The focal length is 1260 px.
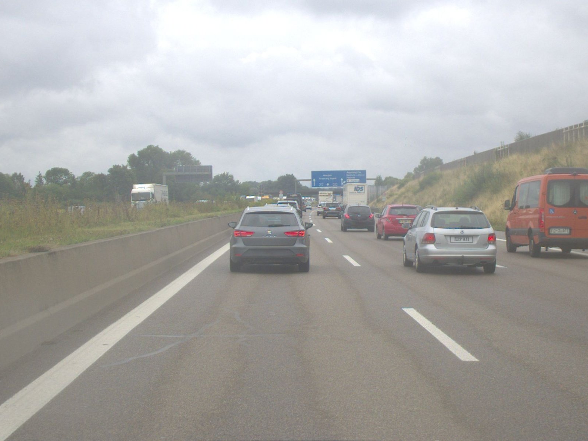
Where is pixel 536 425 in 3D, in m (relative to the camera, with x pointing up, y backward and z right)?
(-1.42, -8.82, 1.69)

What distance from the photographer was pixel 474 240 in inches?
1013

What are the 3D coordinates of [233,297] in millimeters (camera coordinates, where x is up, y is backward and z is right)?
(-1216, -20162, -965)

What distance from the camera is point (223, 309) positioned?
1788 cm

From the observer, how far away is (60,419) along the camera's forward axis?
880 cm

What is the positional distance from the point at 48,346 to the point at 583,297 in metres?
11.0

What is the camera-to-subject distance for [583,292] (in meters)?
22.1

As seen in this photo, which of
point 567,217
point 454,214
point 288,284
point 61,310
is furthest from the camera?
point 567,217

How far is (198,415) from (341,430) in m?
1.12

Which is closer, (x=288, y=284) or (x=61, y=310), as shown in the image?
(x=61, y=310)

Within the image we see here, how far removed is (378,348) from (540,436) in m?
5.09

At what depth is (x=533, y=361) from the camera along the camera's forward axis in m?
12.4

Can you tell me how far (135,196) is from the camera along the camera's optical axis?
35340 mm

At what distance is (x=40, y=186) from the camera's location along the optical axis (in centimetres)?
2786

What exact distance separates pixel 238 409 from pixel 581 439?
2.51 meters

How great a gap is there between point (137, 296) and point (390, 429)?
11687 millimetres

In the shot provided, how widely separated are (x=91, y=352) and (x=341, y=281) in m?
12.6

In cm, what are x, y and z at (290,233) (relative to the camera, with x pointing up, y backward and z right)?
(-27, -2530, -8)

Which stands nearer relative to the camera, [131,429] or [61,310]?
[131,429]

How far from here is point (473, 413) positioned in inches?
366

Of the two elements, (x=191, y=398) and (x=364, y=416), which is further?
(x=191, y=398)

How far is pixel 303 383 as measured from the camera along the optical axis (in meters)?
10.6

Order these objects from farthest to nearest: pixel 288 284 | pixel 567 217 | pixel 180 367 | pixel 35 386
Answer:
pixel 567 217
pixel 288 284
pixel 180 367
pixel 35 386
